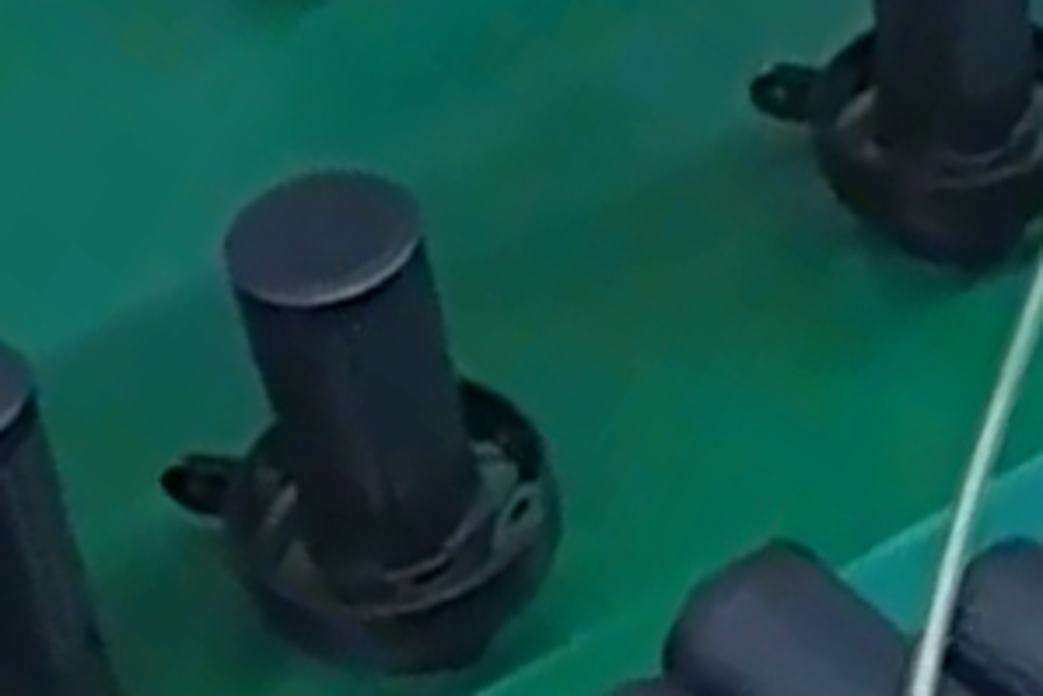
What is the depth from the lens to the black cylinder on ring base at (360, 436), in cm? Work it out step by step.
Edges: (363, 170), (363, 670)
True span across the line of sight ≈ 14.6 cm
Span in pixels = 670 - 170 = 500 px
Focal length ≈ 2390 px
Depth = focal length · true span / span in pixels = 2390 · 14.6 / 500 = 69.8 cm
